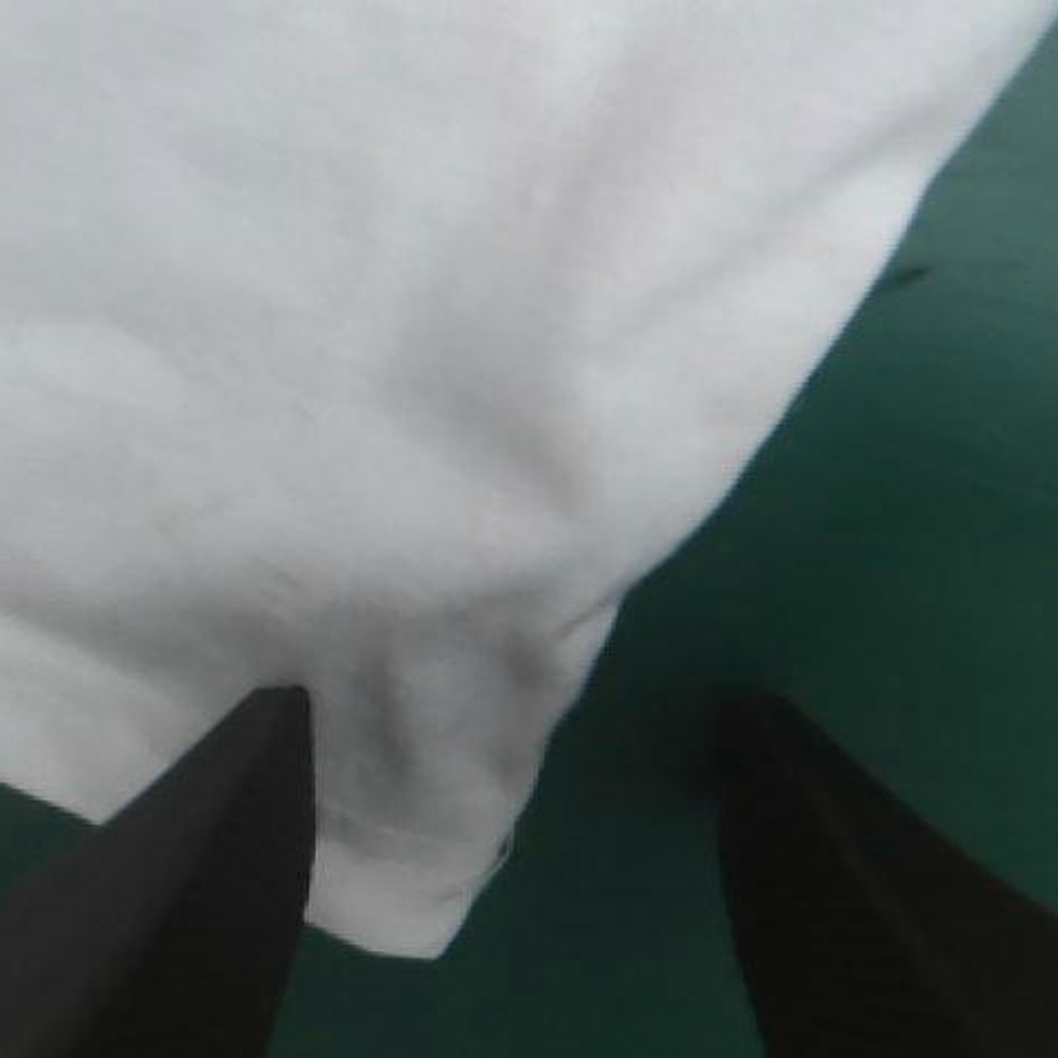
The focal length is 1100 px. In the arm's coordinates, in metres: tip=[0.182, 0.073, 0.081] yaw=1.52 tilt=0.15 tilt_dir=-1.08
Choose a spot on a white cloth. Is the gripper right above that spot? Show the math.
White cloth: pixel (258, 343)
Spot straight below the gripper: (525, 734)
Offset right in the image ~ -0.029 m
Offset up in the image ~ 0.046 m
Image right, in the arm's axes = (cos(yaw), sin(yaw)) = (cos(1.52), sin(1.52)) = (0.051, 0.999)
Image up, in the arm's axes = (-sin(yaw), cos(yaw)) = (-0.999, 0.051)
Move = offset right * image right + offset up * image up = -0.029 * (0.051, 0.999) + 0.046 * (-0.999, 0.051) = (-0.047, -0.027) m
Goal = tip + move = (0.182, 0.073) + (-0.047, -0.027) = (0.135, 0.046) m
Length of the move = sqrt((-0.047)**2 + (-0.027)**2) = 0.054 m
Lined up (within 0.02 m)? 0.054 >= 0.02, so no
